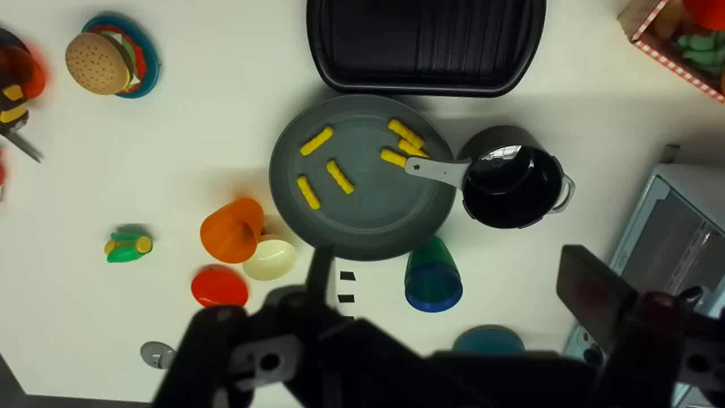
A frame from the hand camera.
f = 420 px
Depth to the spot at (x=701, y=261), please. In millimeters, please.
The spot at (x=701, y=261) sits about 545 millimeters away.
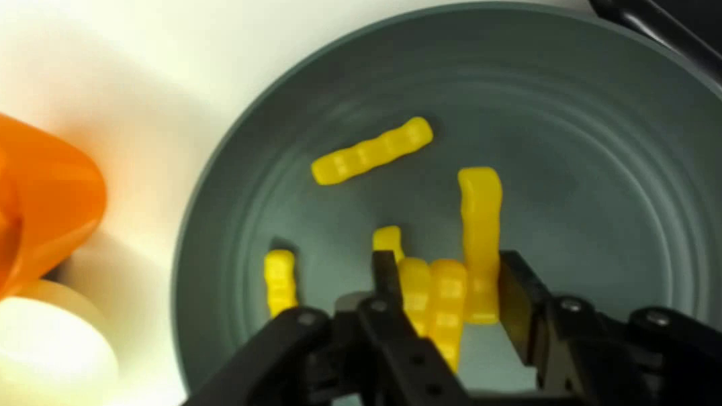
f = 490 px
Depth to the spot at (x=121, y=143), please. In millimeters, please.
The spot at (x=121, y=143) sits about 226 millimeters away.
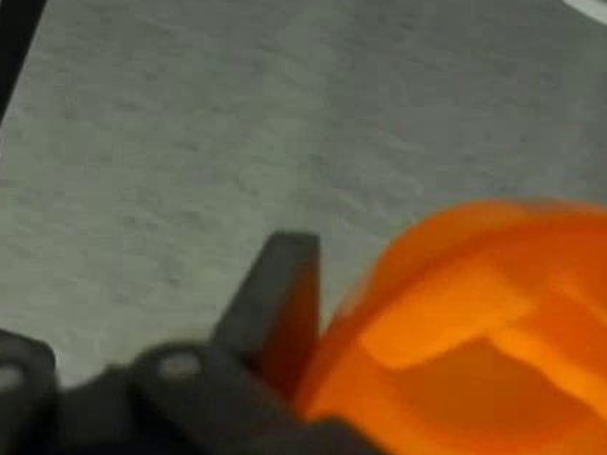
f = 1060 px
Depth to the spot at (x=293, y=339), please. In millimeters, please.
The spot at (x=293, y=339) sits about 138 millimeters away.
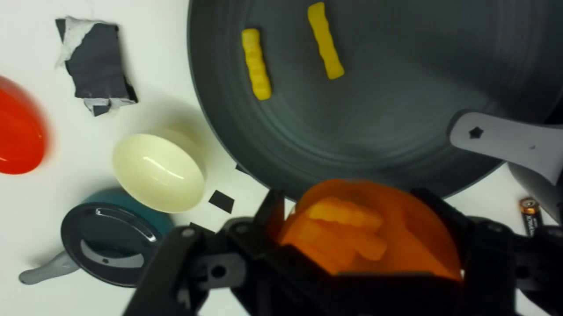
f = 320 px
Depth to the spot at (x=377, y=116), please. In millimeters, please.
The spot at (x=377, y=116) sits about 258 millimeters away.
